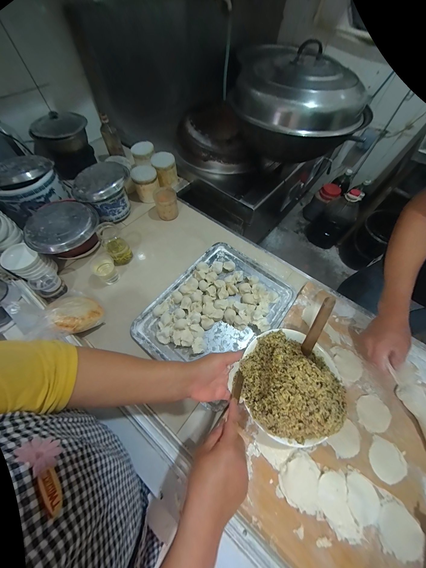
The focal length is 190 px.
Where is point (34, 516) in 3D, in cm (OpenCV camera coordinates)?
(-15.1, 19.7, 16.0)

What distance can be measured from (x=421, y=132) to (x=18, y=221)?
234.2cm

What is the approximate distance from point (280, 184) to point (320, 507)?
0.997 meters

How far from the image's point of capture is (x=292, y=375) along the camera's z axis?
1.113 feet

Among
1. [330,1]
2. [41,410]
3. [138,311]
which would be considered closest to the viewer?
[41,410]

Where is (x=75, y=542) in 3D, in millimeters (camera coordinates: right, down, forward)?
(-127, 239, 174)

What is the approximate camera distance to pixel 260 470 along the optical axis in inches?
15.53

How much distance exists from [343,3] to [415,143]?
1.042m

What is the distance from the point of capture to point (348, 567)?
1.113ft

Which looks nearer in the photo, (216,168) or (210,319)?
(210,319)

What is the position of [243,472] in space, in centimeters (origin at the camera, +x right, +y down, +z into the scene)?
(4.5, 27.5, 27.7)

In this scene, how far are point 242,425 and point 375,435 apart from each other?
0.996 ft

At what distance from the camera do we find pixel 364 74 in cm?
133.4

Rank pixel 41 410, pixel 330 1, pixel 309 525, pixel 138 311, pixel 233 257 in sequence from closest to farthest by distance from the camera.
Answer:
pixel 41 410 < pixel 309 525 < pixel 138 311 < pixel 233 257 < pixel 330 1

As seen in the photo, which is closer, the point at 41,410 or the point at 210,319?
the point at 41,410

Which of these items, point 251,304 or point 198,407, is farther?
point 251,304

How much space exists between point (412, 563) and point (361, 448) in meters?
0.164

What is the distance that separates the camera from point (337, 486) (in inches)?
14.95

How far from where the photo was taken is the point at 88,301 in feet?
1.725

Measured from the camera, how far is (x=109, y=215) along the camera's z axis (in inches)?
26.55

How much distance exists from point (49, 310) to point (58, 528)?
41.4cm

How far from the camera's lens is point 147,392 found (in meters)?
0.303

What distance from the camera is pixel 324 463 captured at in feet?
1.323
